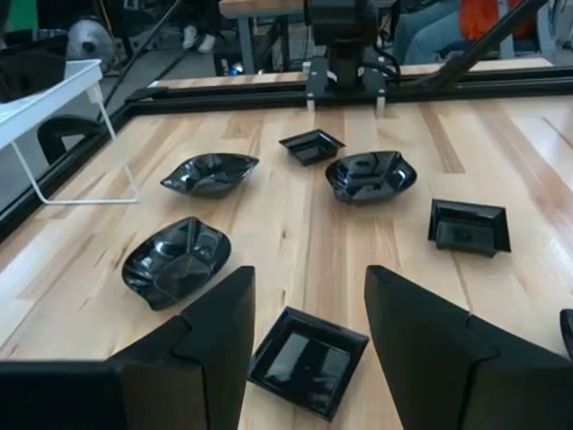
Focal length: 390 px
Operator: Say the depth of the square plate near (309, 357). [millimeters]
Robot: 252 millimeters
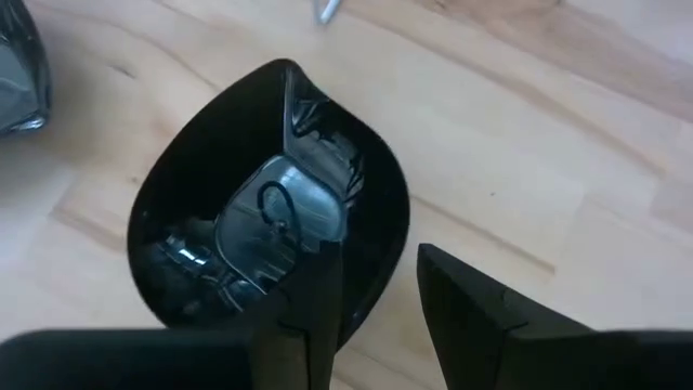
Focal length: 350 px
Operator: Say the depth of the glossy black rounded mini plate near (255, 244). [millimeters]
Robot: 123 millimeters
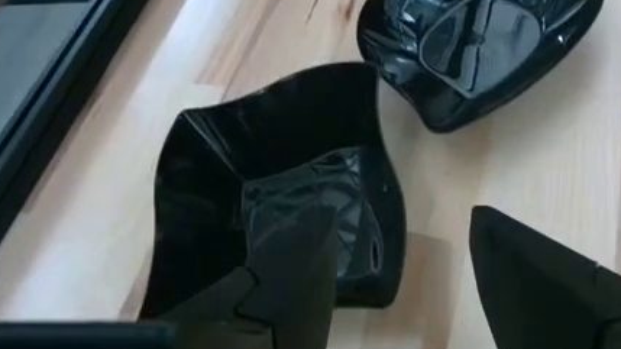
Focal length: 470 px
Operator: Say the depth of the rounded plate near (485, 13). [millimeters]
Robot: 163 millimeters
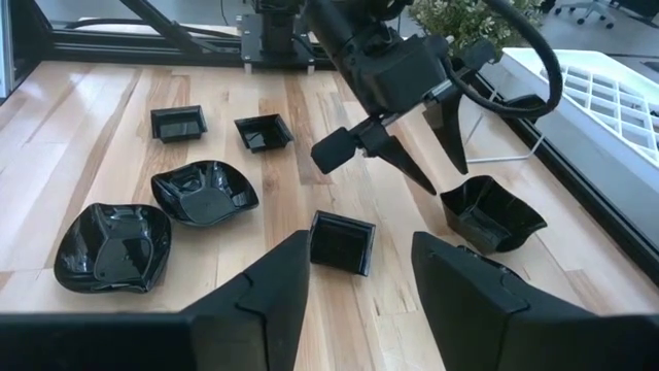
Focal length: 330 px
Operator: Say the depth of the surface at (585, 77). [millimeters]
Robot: 356 millimeters
